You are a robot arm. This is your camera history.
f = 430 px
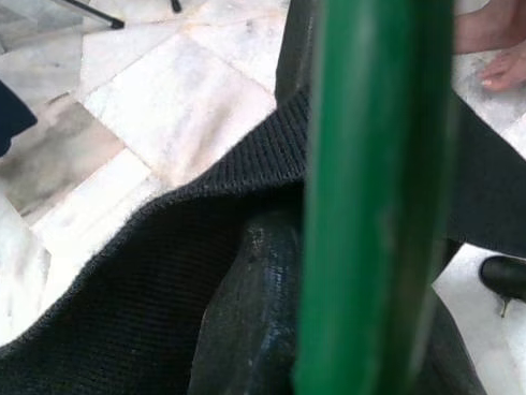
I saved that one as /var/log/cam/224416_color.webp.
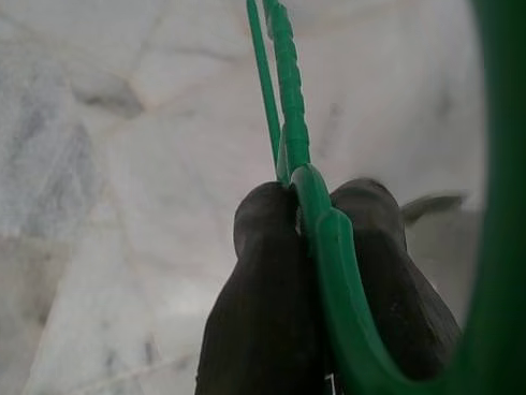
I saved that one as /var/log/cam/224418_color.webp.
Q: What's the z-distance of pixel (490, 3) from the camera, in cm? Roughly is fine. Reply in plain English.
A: Maybe 9 cm.
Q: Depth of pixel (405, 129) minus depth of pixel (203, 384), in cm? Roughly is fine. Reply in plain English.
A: Approximately 54 cm.
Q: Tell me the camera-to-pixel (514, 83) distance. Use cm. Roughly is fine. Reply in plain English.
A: 8 cm.
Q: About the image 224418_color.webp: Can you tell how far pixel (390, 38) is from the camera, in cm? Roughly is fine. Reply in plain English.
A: Maybe 59 cm.
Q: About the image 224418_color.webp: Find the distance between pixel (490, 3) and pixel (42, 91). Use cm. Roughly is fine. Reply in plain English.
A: I'd say 72 cm.
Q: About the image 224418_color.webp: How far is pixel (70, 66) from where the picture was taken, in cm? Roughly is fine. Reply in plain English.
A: Estimated at 67 cm.
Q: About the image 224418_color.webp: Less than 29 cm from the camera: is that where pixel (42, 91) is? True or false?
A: False
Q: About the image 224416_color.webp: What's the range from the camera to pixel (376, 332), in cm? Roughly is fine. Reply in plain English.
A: 7 cm or so.
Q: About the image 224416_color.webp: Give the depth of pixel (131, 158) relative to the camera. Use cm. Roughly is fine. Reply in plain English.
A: It's about 103 cm away.
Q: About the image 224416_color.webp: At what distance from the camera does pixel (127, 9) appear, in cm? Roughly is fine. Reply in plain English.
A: 119 cm from the camera.
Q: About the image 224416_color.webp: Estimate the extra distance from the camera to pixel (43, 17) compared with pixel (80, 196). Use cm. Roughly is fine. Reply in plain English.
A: Around 25 cm, I think.
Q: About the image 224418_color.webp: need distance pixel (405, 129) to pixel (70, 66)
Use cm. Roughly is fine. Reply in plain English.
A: The distance is about 52 cm.
